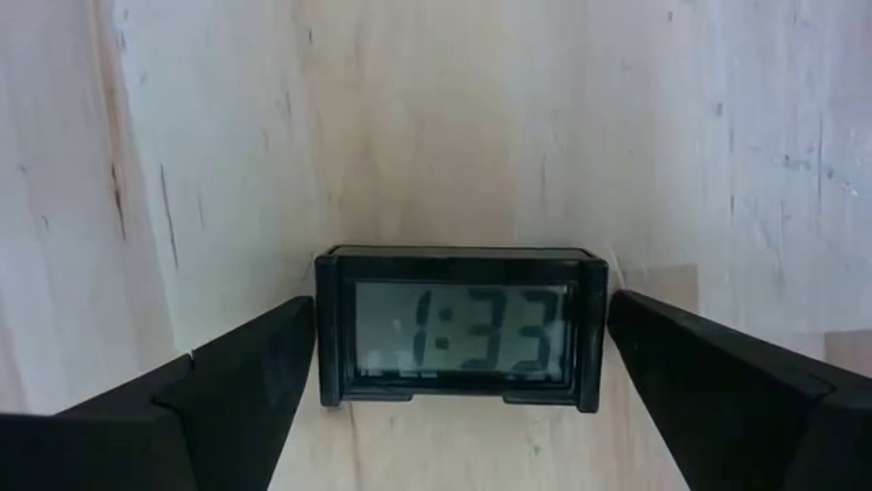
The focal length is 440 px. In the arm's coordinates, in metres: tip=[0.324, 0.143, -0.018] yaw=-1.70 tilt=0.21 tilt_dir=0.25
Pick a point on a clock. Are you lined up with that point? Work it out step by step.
Clock: at (459, 328)
Going straight down, the gripper lands at: (476, 316)
Gap right in the image ≈ -0.004 m
Gap up in the image ≈ 0.001 m
Image right, in the arm's axes = (cos(yaw), sin(yaw)) = (cos(-1.70), sin(-1.70)) = (-0.129, -0.992)
Image up, in the arm's axes = (-sin(yaw), cos(yaw)) = (0.992, -0.129)
Move = gap right × image right + gap up × image up = -0.004 × (-0.129, -0.992) + 0.001 × (0.992, -0.129) = (0.002, 0.004) m
Target = tip + move = (0.324, 0.143) + (0.002, 0.004) = (0.326, 0.147) m
Distance to move = √(0.002² + 0.004²) = 0.004 m
Lined up (within 0.02 m)? 0.004 < 0.02, so yes
